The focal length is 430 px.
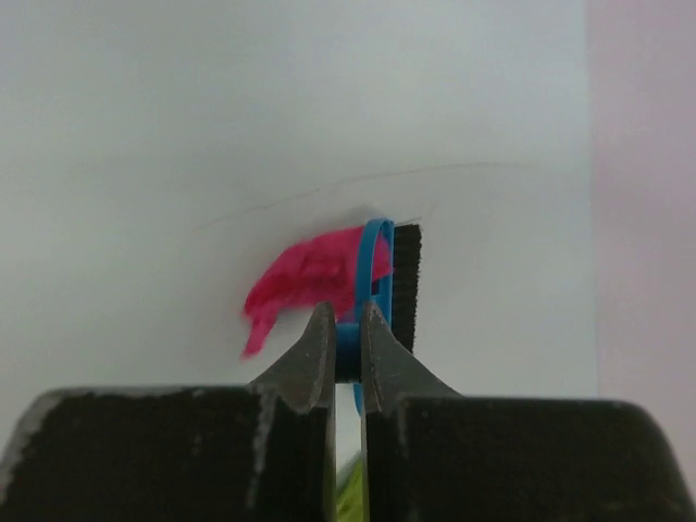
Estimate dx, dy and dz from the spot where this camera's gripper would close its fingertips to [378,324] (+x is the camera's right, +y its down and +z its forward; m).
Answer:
(0.009, 0.001, -0.032)

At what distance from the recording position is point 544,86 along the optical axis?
34.5cm

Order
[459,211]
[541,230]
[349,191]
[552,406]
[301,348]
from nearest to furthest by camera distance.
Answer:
[552,406] < [301,348] < [349,191] < [459,211] < [541,230]

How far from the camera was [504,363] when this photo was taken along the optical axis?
323mm

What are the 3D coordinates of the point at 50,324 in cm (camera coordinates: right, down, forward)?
(-11.2, 2.4, 15.8)

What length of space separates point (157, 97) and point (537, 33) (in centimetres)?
30.4

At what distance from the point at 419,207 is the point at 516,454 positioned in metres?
0.24

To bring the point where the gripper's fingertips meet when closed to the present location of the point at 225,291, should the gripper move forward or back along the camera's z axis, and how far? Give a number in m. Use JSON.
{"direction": "forward", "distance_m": 0.047}

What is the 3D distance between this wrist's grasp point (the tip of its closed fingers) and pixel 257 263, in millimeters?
72

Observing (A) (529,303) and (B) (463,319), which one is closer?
(B) (463,319)

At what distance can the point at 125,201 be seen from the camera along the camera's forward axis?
172 mm

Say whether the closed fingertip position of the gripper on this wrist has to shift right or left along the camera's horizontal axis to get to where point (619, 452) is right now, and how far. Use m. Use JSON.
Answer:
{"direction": "right", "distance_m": 0.022}

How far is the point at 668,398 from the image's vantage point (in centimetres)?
35.9

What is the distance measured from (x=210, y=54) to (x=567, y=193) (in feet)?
1.02

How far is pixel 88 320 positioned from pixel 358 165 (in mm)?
150

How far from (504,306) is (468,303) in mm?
42

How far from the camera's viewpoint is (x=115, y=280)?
171 mm

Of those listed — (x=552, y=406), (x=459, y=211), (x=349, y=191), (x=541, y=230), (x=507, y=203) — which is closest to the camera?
(x=552, y=406)

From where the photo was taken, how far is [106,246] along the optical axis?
0.17 m

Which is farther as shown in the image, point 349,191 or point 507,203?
point 507,203

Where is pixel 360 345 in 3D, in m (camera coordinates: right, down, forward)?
(0.003, 0.021, 0.106)

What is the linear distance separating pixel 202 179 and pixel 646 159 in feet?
1.16

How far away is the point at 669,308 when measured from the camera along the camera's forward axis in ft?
1.15

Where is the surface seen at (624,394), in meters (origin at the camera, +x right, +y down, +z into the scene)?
(0.255, 0.125, 0.387)

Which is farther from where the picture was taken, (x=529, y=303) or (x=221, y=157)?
(x=529, y=303)

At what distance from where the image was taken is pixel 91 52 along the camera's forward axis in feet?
0.54

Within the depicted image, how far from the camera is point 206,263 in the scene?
0.19 metres
